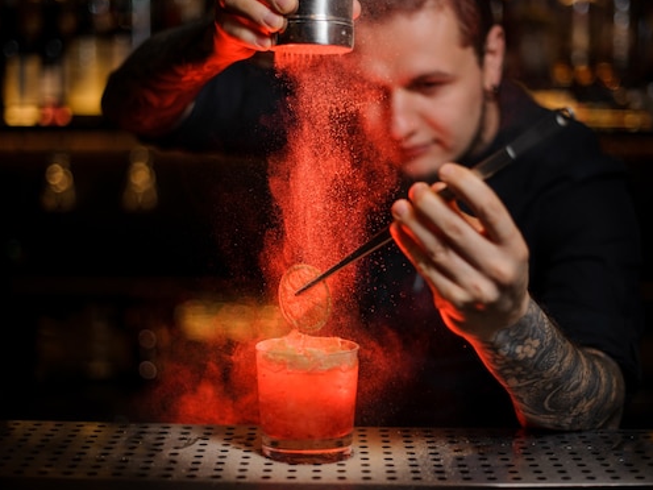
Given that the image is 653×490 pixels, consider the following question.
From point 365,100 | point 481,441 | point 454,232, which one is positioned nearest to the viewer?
point 454,232

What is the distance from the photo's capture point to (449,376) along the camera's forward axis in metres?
2.34

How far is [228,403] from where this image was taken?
6.80 ft

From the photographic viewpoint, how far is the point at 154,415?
2.40 meters

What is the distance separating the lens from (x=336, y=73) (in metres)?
2.06

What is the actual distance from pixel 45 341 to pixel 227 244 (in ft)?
4.87

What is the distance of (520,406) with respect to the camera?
1.73m

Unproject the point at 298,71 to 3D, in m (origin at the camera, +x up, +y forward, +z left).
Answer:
(0.34, 2.05, 0.06)

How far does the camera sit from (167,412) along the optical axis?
7.83 feet

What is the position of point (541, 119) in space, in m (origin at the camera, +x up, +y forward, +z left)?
(0.31, 2.57, -0.53)

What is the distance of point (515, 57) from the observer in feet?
11.0

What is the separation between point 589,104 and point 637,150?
450mm

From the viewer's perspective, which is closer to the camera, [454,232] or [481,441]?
[454,232]

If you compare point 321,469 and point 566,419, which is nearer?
point 321,469

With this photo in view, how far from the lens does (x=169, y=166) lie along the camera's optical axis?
3758mm

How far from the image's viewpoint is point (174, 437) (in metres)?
1.64

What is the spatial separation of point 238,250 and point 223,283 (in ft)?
2.25

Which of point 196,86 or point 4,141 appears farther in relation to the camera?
point 4,141

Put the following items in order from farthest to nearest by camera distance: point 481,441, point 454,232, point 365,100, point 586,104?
point 586,104
point 365,100
point 481,441
point 454,232

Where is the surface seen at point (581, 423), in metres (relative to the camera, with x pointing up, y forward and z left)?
(-0.30, 1.74, -0.43)

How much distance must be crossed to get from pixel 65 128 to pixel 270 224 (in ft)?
4.66

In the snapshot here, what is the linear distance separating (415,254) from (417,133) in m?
0.83

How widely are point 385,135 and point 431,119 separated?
107 millimetres
